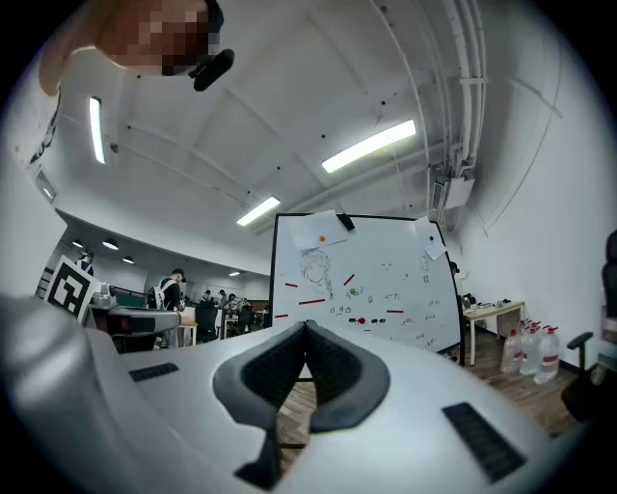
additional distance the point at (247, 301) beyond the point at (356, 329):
3.94m
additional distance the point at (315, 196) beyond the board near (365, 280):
2.49m
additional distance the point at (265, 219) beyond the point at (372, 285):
3.57m
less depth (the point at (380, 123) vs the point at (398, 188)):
the point at (380, 123)
